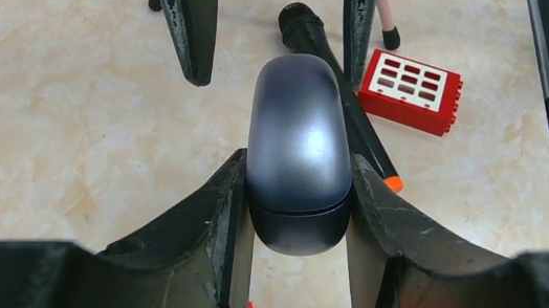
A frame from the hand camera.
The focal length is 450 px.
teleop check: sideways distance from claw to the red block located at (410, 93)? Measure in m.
0.114 meters to the right
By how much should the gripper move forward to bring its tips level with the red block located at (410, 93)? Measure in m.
0.229 meters
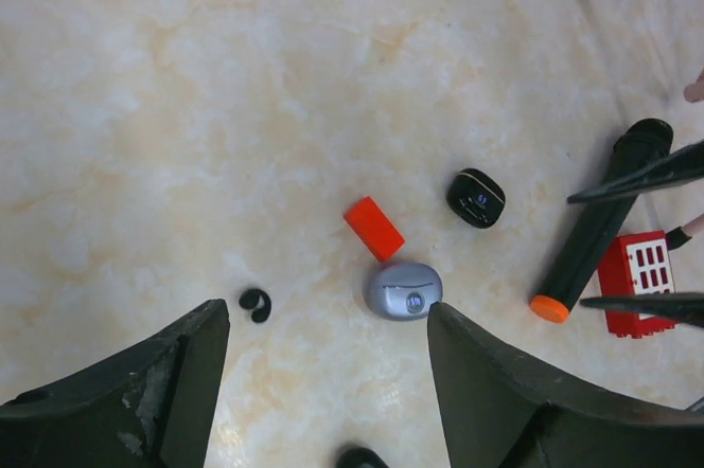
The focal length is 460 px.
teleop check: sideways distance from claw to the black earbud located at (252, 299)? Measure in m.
0.054 meters to the left
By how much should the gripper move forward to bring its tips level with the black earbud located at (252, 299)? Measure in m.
0.115 meters
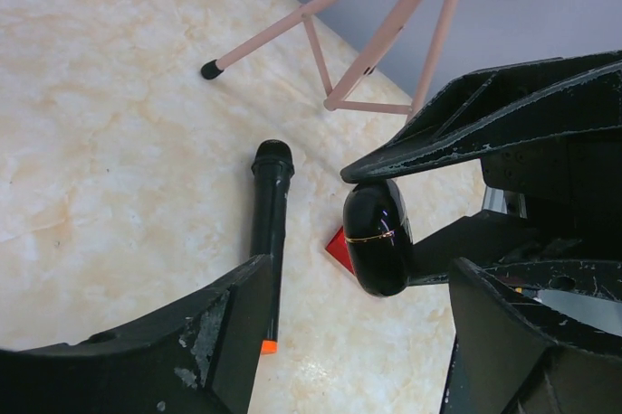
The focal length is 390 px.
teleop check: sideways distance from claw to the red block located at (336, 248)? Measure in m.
0.027 meters to the left
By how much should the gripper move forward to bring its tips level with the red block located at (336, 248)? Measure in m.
0.201 meters
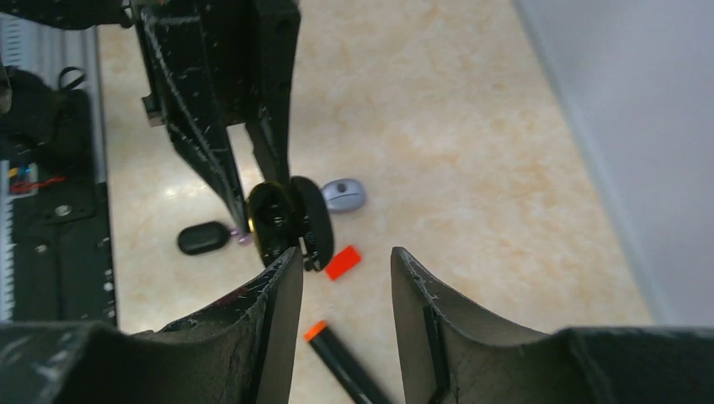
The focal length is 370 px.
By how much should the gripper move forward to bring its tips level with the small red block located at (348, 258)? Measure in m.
0.180 meters
